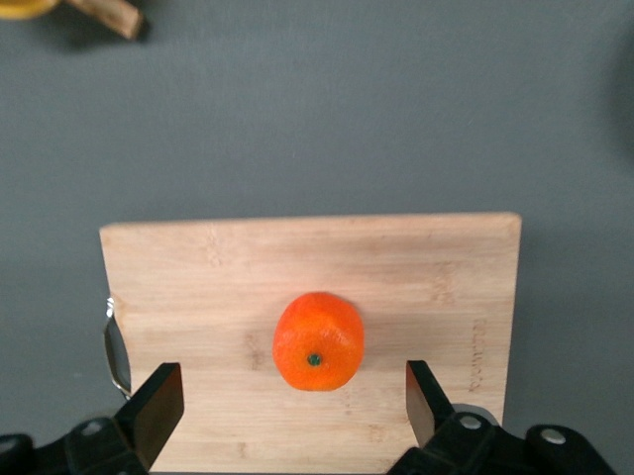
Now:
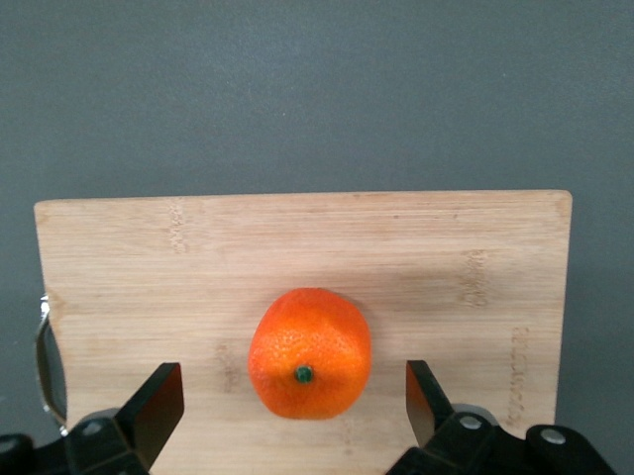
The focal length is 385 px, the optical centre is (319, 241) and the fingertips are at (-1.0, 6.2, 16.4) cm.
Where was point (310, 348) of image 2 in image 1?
[319, 342]
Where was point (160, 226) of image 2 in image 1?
[199, 245]
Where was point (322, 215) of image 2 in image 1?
[325, 236]
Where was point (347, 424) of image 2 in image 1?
[346, 392]
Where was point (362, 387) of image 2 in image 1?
[357, 367]
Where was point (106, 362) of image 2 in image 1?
[160, 348]
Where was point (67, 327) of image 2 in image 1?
[129, 322]
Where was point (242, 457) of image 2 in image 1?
[266, 417]
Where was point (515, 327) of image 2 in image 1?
[476, 319]
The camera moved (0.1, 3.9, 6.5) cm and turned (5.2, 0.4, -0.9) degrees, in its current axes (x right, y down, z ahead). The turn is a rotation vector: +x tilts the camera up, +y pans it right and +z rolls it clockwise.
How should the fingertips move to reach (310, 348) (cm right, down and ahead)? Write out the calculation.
Match in image 1: (319, 342)
Lens distortion: small
Corrected for the turn = (319, 342) rotated by (-5.2, -0.4, 0.9) degrees = (314, 380)
Disparity in y = 380 - 348 = 32 px
Pixels from centre = 380 - 241 = 139 px
Depth = (focal length · move down - pixels from centre · move ahead) / disparity = (385 · 3.9 - 139 · 6.5) / 32 = (1501.5 - 903.5) / 32 = 598 / 32 = 18.7 cm
Right of the camera = (x - centre x) · depth / focal length = (310 - 319) · 18.7 / 385 = -0.4 cm
Down from the camera = (y - centre y) · depth / focal length = (348 - 241) · 18.7 / 385 = 5.2 cm
From the fingertips = (right, down, depth) - fingertips = (-0.4, 5.2, 18.7) - (-1.0, 6.2, 16.4) = (0.6, -1.0, 2.3) cm
Between the fingers? no
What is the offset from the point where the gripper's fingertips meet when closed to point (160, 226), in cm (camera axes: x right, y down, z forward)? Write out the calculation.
Match in image 1: (199, 245)
Lens distortion: small
Corrected for the turn = (199, 245) rotated by (-5.2, -0.4, 0.9) degrees = (195, 278)
Disparity in y = 278 - 226 = 52 px
Pixels from centre = 278 - 241 = 37 px
Depth = (focal length · move down - pixels from centre · move ahead) / disparity = (385 · 3.9 - 37 · 6.5) / 52 = (1501.5 - 240.5) / 52 = 1261 / 52 = 24.2 cm
Right of the camera = (x - centre x) · depth / focal length = (160 - 319) · 24.2 / 385 = -10.0 cm
Down from the camera = (y - centre y) · depth / focal length = (226 - 241) · 24.2 / 385 = -0.9 cm
From the fingertips = (right, down, depth) - fingertips = (-10.0, -0.9, 24.2) - (-1.0, 6.2, 16.4) = (-9.0, -7.1, 7.8) cm
Between the fingers? no
